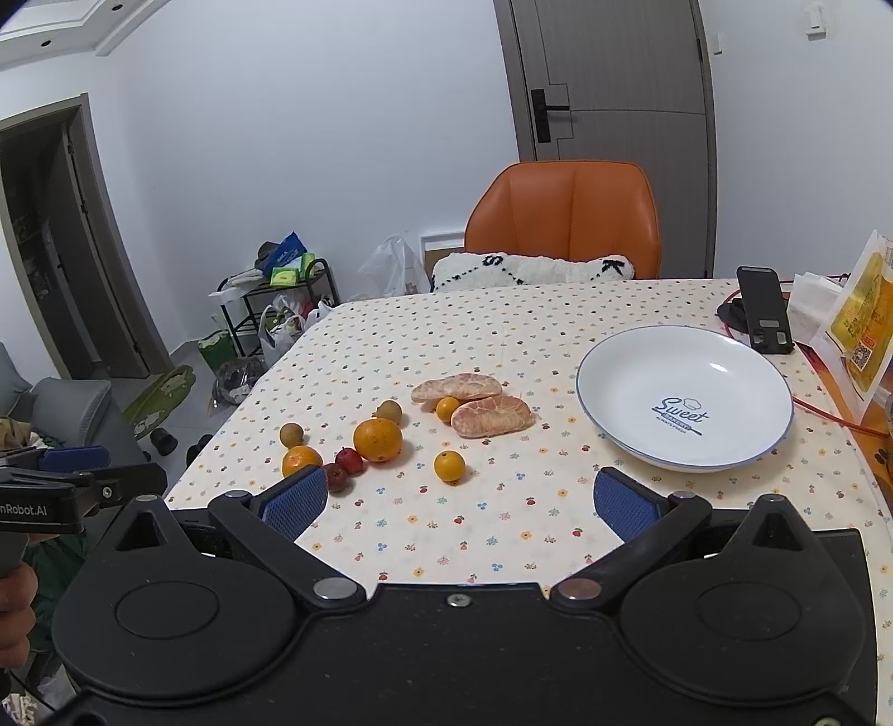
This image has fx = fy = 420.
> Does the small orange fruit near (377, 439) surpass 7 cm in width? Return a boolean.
false
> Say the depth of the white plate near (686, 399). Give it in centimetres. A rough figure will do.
36
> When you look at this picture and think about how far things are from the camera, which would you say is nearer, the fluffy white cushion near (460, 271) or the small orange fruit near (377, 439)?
small orange fruit
